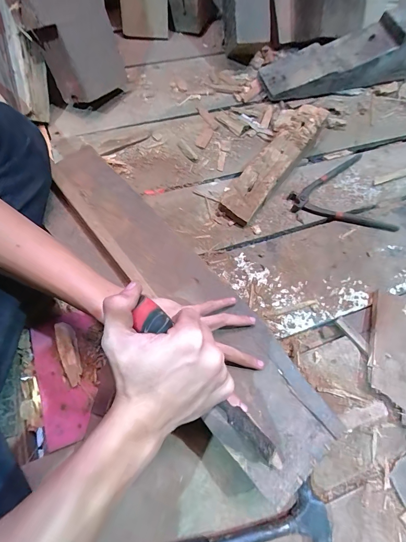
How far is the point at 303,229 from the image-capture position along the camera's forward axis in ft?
1.910

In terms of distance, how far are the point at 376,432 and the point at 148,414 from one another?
15.42 inches

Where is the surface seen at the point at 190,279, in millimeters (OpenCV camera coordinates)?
(-18, 12, 430)

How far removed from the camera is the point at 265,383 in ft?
1.240

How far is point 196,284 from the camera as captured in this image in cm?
42.7

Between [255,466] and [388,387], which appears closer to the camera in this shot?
[255,466]

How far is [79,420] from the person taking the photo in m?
0.428

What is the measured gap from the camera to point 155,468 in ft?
1.358

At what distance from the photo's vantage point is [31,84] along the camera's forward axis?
597 mm

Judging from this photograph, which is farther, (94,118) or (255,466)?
(94,118)

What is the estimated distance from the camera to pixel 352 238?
0.573 m

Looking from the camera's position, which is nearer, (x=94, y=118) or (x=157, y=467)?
(x=157, y=467)

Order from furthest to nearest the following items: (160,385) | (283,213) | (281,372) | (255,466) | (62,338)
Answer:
(283,213) > (62,338) > (281,372) > (255,466) > (160,385)

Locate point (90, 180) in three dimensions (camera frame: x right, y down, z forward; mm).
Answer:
(-185, -148, 492)

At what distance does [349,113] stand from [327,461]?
740 mm

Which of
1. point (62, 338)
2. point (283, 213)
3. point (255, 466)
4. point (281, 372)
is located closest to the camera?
point (255, 466)

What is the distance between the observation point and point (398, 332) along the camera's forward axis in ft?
1.622

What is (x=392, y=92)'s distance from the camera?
2.456 feet

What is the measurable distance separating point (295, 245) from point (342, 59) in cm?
48.6

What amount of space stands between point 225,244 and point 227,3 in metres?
0.650

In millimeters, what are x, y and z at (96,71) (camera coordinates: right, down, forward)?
(-215, -402, 604)

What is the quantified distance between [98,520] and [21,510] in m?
0.050

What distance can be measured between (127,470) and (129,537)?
0.833ft
